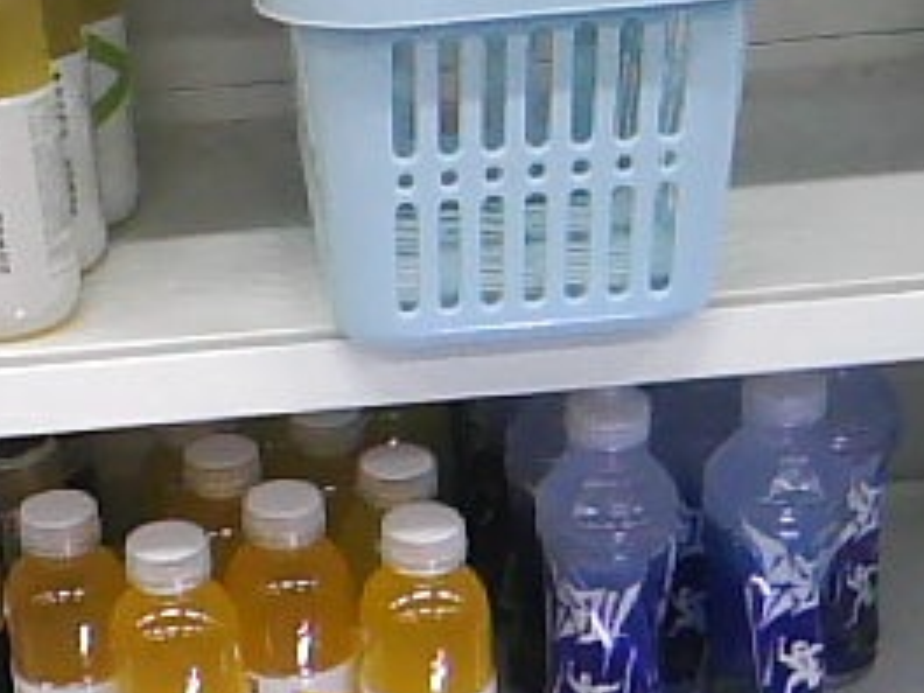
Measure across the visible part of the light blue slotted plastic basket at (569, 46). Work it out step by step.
Actual size ≈ 16.1 cm
Edges: (294, 72), (743, 30)
Apparent size = √((743 − 294)² + (72 − 30)²) = 451 px
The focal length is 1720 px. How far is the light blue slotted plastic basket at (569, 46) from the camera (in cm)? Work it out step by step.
Distance from the camera = focal length × actual size / apparent size = 1720 × 16.1 / 451 = 61.4 cm
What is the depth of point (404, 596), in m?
0.80
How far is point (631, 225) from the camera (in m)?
0.66
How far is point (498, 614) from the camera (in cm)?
97.4
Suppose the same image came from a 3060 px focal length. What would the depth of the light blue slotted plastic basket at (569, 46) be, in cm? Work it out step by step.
Distance from the camera = focal length × actual size / apparent size = 3060 × 16.1 / 451 = 109.2 cm
